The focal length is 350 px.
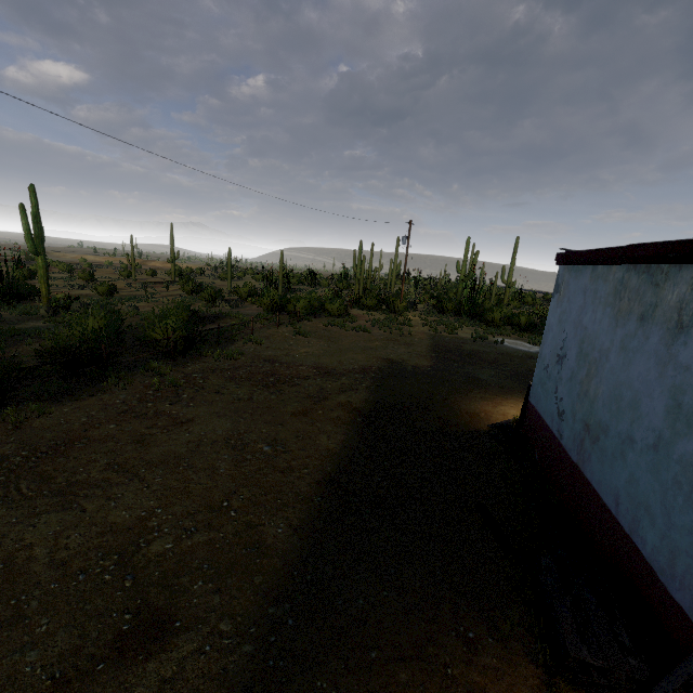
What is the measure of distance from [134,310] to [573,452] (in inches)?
1009

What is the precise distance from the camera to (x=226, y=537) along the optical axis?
4.68 meters

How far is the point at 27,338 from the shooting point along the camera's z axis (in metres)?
15.6

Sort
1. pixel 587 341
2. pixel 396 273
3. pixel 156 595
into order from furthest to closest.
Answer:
pixel 396 273
pixel 587 341
pixel 156 595

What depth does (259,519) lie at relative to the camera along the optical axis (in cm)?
504

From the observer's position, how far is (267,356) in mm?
14070

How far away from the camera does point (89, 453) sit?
252 inches

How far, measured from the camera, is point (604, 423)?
16.4 ft

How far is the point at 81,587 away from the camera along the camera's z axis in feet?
12.6

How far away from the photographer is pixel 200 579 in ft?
13.2

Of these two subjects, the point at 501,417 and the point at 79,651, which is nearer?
the point at 79,651

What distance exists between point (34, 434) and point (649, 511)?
10.2 m

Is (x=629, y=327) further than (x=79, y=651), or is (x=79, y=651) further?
(x=629, y=327)

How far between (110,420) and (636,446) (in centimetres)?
948

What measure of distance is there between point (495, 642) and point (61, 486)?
6356 mm

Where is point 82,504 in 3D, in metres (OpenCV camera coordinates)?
(-3.82, 2.28, 5.02)

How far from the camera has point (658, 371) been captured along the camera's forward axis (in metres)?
4.03

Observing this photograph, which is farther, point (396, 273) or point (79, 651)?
point (396, 273)

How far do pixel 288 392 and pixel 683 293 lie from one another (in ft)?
27.5

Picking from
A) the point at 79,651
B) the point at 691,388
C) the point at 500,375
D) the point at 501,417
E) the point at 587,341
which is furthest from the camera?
the point at 500,375

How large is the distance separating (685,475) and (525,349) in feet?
63.3

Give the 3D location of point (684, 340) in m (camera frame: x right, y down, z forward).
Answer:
(3.61, -0.06, 3.70)

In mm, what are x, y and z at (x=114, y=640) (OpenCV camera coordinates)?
(-2239, 2834, 3340)
